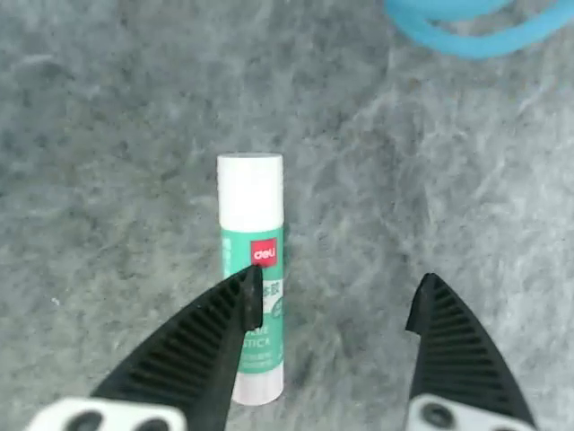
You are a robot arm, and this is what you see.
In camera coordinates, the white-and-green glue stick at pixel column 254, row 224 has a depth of 4.9 in.
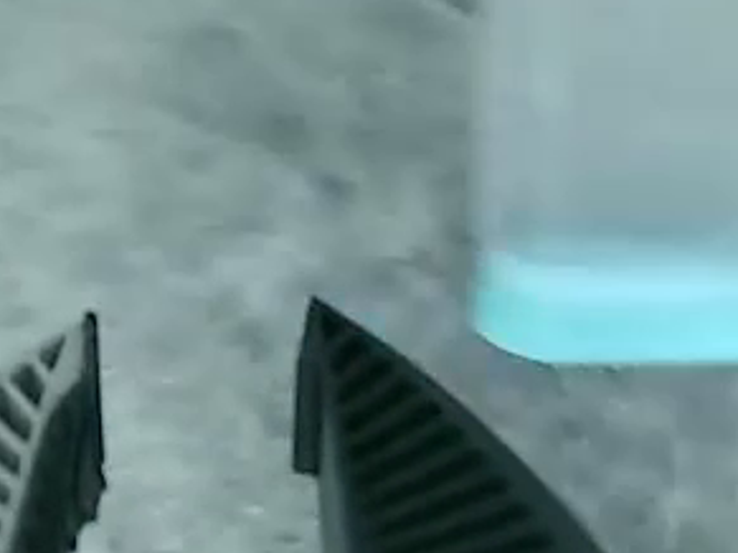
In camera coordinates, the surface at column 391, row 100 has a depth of 8.6 in.
